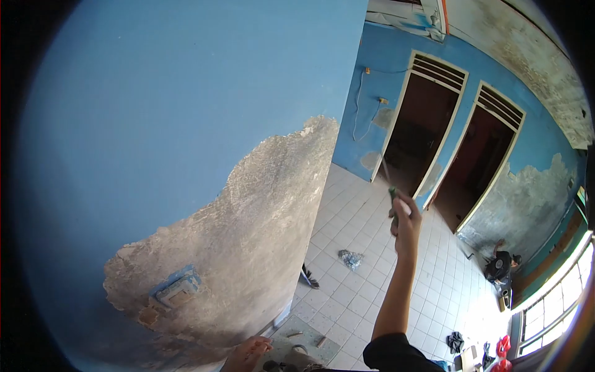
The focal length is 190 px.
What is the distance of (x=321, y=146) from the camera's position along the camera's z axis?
18.29 inches

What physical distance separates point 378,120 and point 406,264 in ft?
9.566

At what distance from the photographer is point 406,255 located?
321 mm

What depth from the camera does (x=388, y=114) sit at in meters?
2.716

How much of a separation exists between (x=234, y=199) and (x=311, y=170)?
0.743ft

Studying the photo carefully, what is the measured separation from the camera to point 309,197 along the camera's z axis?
1.843ft

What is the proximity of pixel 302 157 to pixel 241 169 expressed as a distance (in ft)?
0.548

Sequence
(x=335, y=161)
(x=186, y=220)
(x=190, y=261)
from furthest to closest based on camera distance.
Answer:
(x=335, y=161)
(x=190, y=261)
(x=186, y=220)

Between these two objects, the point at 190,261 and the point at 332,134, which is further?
the point at 332,134

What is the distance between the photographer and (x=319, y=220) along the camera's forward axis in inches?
97.81

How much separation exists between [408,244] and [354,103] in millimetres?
3052

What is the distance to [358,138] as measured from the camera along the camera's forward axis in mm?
3015

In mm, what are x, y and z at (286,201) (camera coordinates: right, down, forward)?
(-52, 30, 464)

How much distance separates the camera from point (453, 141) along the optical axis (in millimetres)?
2112

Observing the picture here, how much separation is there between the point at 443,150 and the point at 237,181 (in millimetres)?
3012

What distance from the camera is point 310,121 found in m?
0.378

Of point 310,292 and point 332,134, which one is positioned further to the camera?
point 310,292

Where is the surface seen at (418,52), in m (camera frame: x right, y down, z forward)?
(1.621, -1.979, 1.895)

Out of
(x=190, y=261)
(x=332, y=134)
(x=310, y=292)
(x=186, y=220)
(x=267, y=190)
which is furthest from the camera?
(x=310, y=292)

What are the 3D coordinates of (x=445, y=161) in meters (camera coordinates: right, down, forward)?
(2.063, -0.413, 2.310)

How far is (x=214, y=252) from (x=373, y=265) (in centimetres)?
206.1

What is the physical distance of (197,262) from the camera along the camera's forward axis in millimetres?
299

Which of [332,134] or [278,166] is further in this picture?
[332,134]
